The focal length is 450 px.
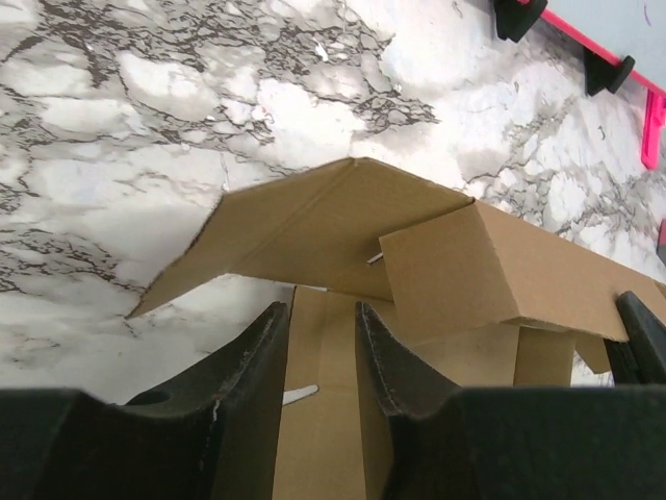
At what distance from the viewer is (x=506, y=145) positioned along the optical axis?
329mm

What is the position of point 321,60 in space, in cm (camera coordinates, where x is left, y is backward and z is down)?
(0.6, -23.0, -9.6)

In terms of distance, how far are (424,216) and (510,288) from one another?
1.51 inches

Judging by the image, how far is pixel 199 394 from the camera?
3.00 inches

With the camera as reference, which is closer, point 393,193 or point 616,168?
point 393,193

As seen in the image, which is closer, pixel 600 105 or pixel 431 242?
pixel 431 242

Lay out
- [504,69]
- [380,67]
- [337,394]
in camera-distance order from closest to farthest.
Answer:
[337,394], [380,67], [504,69]

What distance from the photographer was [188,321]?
0.608ft

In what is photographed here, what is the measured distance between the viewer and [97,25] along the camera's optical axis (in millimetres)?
169

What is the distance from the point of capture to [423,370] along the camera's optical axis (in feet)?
0.29

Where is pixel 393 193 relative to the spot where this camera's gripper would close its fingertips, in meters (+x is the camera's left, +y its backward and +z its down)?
(-0.024, 0.004, -0.039)

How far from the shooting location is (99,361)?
0.17 metres

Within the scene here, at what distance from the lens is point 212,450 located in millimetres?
62

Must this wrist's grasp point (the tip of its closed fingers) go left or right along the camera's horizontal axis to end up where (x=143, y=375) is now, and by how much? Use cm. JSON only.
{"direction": "left", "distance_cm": 6.9}

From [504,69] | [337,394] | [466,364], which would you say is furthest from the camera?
[504,69]

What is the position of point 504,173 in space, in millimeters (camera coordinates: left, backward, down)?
(-125, -327, -56)

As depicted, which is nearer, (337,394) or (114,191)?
(114,191)

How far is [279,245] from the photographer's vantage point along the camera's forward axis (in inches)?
6.75

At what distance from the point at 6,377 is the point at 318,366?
123mm

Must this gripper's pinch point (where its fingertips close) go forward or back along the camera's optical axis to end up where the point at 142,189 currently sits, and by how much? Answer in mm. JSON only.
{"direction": "forward", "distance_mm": 27}

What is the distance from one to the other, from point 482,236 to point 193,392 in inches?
4.39

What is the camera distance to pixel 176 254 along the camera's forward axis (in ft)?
0.60

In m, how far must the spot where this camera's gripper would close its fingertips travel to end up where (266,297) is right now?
0.06

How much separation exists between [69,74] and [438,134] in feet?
0.66

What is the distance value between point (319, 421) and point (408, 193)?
126mm

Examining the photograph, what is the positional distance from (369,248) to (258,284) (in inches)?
2.21

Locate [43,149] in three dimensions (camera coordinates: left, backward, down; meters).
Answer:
(0.100, -0.157, -0.035)
